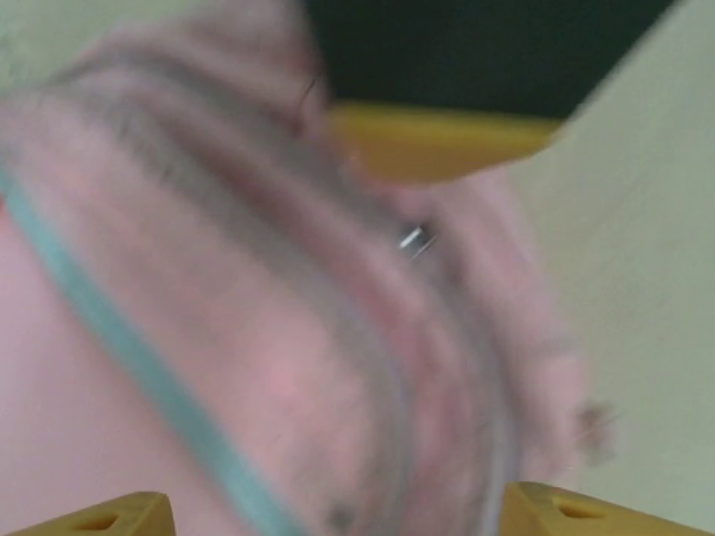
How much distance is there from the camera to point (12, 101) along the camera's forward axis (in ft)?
0.759

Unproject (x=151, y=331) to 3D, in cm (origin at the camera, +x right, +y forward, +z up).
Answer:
(-5.8, 16.4, -1.8)

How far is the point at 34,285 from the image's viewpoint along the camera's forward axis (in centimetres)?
19.0

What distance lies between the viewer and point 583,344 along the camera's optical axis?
20.3 centimetres

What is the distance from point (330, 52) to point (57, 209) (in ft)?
0.504

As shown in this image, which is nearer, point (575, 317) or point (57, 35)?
point (575, 317)

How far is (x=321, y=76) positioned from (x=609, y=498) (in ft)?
0.532

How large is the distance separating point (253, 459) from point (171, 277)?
5.9 cm

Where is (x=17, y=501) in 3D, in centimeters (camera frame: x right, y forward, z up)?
(-9.6, 15.9, -6.6)

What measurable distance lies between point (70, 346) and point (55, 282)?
0.025 m

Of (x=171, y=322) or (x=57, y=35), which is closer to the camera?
(x=171, y=322)

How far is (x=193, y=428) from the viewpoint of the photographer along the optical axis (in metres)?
0.149

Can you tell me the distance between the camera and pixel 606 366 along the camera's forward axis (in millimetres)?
198

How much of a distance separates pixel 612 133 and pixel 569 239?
4.7 cm

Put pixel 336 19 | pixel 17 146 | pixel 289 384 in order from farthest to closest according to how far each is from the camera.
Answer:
pixel 17 146 > pixel 289 384 > pixel 336 19

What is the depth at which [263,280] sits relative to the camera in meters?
0.161

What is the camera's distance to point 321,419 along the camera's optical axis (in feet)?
0.470

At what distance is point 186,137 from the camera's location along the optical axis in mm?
205

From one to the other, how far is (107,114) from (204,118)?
0.139 ft

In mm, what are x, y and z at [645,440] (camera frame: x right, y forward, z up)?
(90, 186, -54)

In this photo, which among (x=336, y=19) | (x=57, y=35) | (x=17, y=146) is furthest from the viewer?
(x=57, y=35)

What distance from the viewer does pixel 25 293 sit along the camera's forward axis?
190 millimetres
